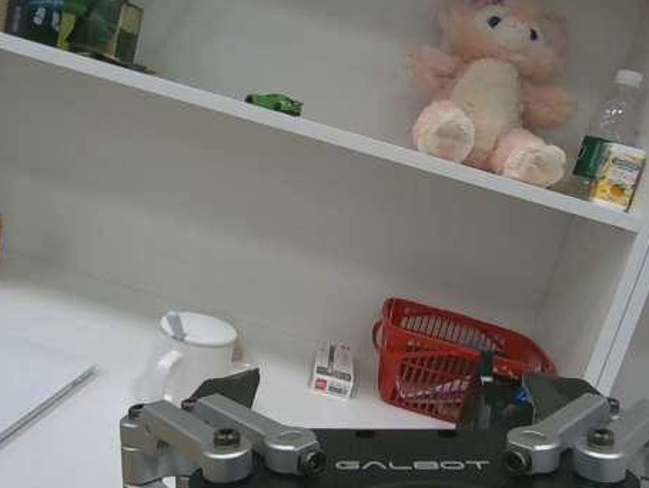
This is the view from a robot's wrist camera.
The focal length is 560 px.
The point at [452, 390] appears at a camera distance of 75.7 cm.
Comparing the point at [551, 120] and the point at [276, 341], the more distant object is the point at [276, 341].
From the viewpoint, the point at [126, 233] is farther than the point at [77, 13] by approximately 17.0 cm.
In this image, the depth of the point at [318, 53] is roughly 87.7 cm.
